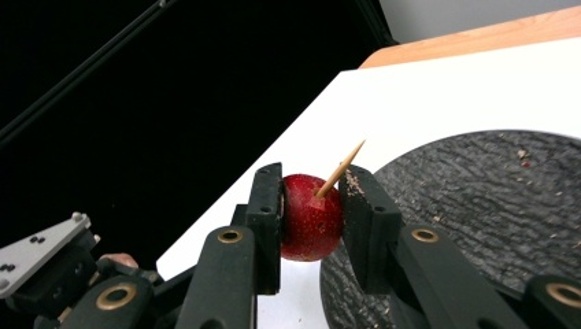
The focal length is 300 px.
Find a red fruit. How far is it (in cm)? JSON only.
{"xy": [313, 213], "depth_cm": 8.9}
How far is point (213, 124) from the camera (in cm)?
101.6
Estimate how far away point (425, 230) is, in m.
0.068
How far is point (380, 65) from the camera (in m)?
0.519
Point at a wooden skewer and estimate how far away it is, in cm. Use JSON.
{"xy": [321, 191], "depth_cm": 9.2}
